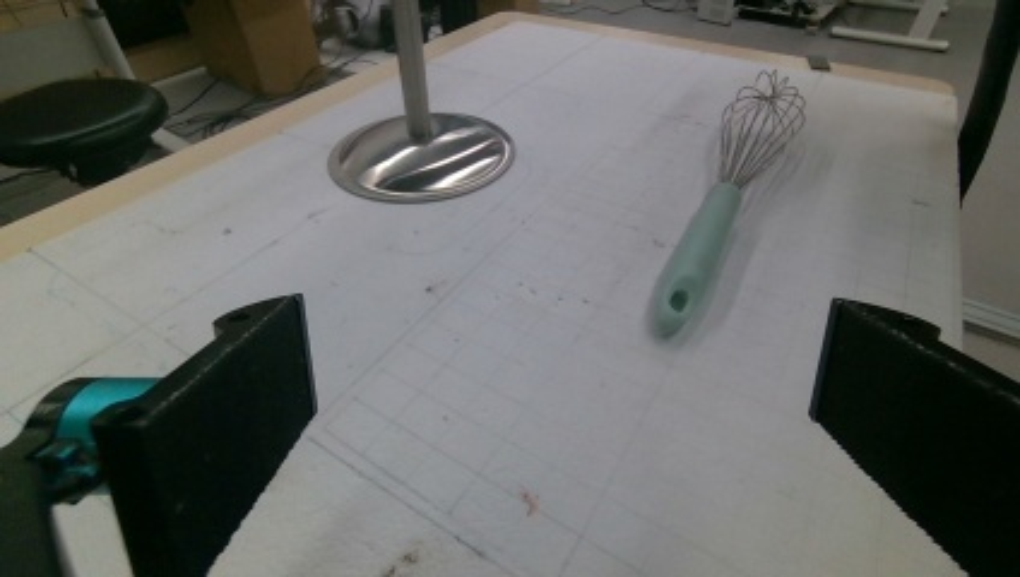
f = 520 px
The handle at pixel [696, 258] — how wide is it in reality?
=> 2.5 centimetres.
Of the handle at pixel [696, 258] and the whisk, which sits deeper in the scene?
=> The whisk.
